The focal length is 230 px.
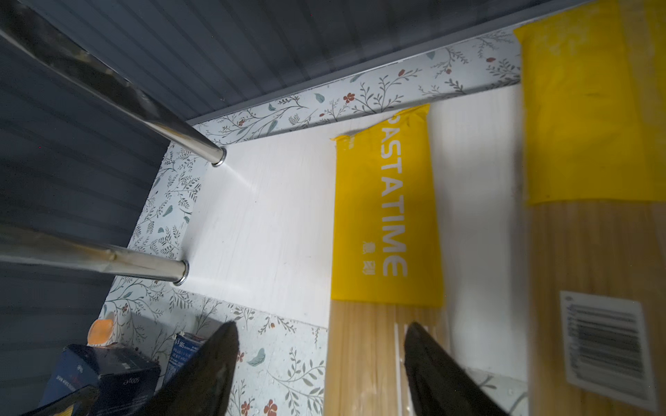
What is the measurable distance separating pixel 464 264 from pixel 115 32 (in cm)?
65.0

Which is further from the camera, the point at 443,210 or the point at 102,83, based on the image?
the point at 102,83

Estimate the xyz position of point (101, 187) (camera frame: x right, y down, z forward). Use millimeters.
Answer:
(-500, -36, 528)

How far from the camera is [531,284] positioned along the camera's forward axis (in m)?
0.135

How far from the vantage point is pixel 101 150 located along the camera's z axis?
53.1cm

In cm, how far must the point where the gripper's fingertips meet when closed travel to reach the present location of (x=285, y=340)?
20.6

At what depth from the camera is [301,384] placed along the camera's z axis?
0.246m

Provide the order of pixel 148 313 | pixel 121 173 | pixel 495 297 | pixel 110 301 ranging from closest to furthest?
pixel 495 297, pixel 148 313, pixel 110 301, pixel 121 173

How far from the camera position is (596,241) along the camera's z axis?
0.119m

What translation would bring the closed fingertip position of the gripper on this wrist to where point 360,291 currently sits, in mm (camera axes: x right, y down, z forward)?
(26, 7, 71)

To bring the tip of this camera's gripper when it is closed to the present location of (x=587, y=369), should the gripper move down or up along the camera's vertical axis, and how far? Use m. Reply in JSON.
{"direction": "down", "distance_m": 0.019}

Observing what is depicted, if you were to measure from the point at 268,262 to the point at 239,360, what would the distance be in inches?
5.51

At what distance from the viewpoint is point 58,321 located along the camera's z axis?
468 mm

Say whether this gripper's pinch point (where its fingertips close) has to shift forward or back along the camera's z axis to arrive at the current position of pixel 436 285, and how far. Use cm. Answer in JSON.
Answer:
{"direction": "forward", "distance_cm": 5.2}

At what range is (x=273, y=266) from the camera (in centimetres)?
23.8

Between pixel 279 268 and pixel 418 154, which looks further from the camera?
pixel 279 268

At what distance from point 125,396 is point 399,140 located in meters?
0.441

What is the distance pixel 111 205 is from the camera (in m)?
0.541

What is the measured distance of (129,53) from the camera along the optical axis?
470 mm

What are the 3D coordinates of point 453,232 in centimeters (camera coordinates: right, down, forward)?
(9.7, 2.0, 17.3)

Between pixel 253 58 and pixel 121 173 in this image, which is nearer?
pixel 253 58

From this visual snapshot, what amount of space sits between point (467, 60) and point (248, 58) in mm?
355

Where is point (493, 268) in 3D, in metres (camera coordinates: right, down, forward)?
(0.113, 0.039, 0.154)

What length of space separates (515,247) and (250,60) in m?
0.469

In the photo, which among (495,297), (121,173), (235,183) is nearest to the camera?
(495,297)

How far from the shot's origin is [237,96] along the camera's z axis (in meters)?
0.522

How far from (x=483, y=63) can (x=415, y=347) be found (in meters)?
0.335
